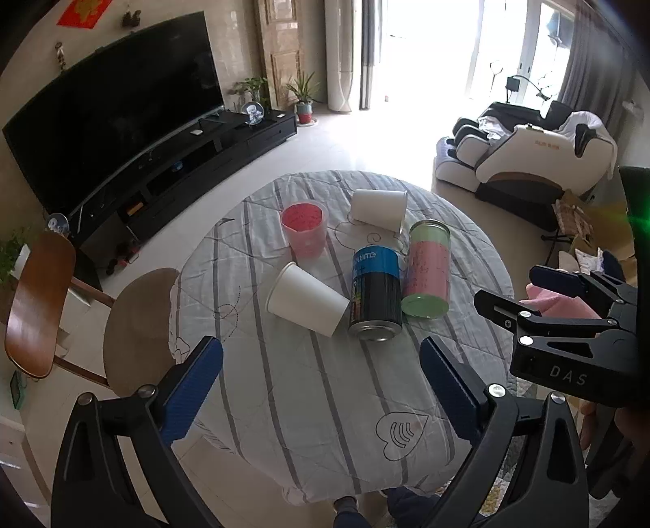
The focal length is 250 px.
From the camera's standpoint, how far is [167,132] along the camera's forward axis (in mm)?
1263

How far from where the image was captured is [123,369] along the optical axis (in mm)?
531

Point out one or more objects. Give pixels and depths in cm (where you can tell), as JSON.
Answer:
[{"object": "pink translucent cup", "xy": [305, 234], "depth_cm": 33.6}, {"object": "white paper cup", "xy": [307, 303], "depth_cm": 28.5}, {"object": "massage chair", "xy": [528, 159]}, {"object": "wooden chair", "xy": [40, 304]}, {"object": "striped cloth", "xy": [284, 386], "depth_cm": 27.9}, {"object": "TV stand", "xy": [195, 163], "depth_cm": 140.9}]

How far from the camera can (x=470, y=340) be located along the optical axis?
296mm

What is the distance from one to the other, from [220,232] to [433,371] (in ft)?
1.351

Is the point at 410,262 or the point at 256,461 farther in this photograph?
the point at 410,262

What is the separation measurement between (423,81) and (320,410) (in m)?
3.278

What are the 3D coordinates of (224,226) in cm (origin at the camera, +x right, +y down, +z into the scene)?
(-17.3, -7.6, 43.0)

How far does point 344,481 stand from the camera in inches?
8.19

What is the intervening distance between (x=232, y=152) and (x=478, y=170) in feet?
5.481

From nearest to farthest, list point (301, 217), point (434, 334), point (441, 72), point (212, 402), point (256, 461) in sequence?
point (256, 461) < point (212, 402) < point (434, 334) < point (301, 217) < point (441, 72)

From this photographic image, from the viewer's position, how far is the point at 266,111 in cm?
179.9

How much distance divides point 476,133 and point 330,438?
1855mm

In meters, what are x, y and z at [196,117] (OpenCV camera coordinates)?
(-0.860, -1.052, 1.366)

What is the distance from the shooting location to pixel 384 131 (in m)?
2.055

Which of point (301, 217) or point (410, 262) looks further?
point (301, 217)

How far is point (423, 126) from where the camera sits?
7.129ft

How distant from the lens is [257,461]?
225 mm
